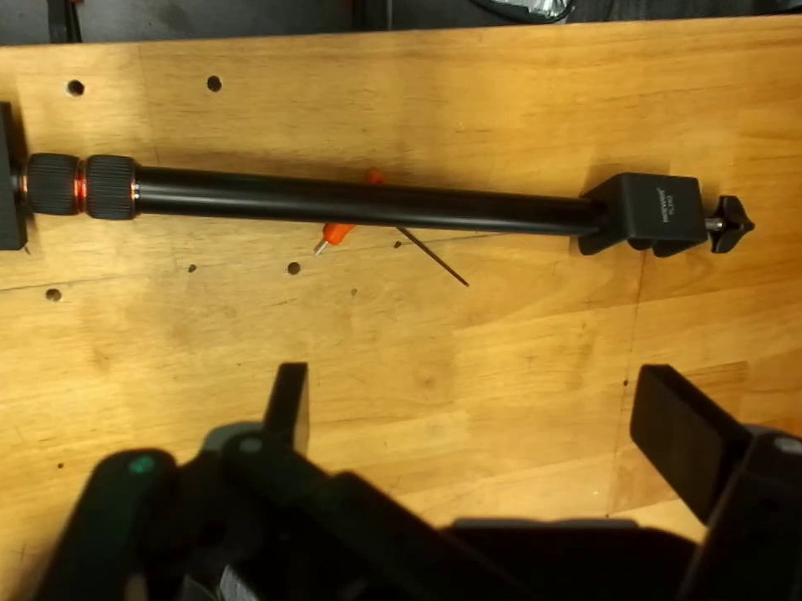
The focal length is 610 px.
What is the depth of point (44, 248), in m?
0.39
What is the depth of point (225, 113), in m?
0.39
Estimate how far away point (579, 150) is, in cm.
45.7
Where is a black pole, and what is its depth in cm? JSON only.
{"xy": [357, 203], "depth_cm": 38.8}
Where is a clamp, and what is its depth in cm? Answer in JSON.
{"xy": [662, 212], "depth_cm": 44.0}
